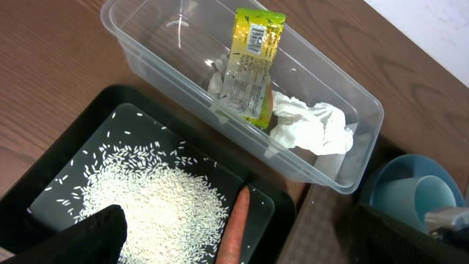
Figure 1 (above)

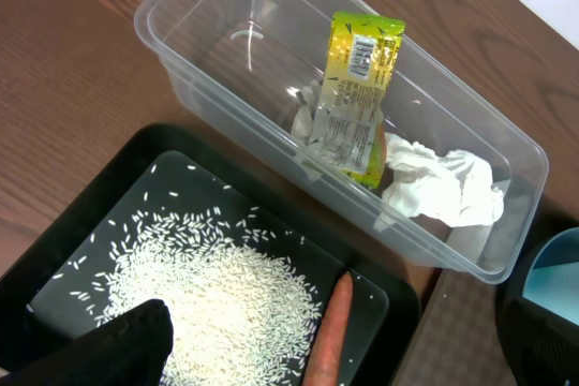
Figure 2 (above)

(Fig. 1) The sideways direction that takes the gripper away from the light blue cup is left.
